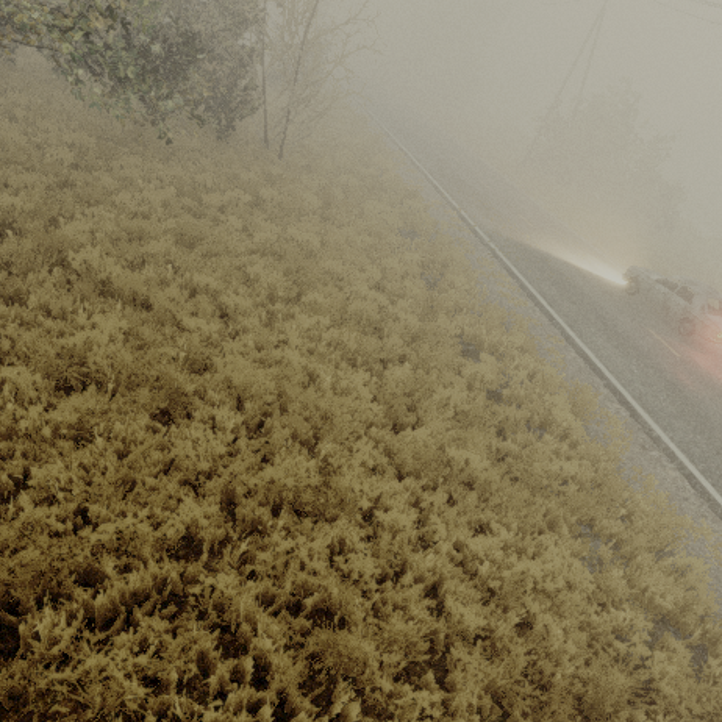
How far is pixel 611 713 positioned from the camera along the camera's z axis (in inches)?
177

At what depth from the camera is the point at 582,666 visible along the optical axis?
459cm

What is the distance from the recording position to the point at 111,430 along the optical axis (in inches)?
220

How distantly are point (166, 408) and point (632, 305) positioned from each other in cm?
1539

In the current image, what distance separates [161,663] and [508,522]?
441 centimetres

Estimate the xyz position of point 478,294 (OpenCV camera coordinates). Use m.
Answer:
(3.24, -1.75, 13.56)

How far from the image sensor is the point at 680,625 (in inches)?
227

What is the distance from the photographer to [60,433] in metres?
5.57

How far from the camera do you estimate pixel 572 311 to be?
46.5 ft

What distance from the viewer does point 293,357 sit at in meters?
7.77

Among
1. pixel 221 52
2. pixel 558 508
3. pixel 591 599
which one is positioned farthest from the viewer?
pixel 221 52

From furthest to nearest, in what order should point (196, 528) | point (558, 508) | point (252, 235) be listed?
point (252, 235) → point (558, 508) → point (196, 528)

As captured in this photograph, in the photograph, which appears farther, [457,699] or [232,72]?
[232,72]

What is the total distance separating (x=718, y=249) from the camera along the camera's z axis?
32.6m

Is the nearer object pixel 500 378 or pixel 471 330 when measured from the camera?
pixel 500 378

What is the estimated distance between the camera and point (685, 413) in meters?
10.7

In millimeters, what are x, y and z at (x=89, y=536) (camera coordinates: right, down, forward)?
(-2456, 1623, 4635)

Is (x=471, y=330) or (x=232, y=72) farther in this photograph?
(x=232, y=72)

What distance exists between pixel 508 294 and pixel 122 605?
12107 millimetres

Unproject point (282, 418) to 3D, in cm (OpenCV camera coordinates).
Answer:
(-102, 78, 664)

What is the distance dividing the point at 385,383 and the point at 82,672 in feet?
19.4

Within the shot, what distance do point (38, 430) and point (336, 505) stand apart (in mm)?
3260

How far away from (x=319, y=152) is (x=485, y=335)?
13.3 metres
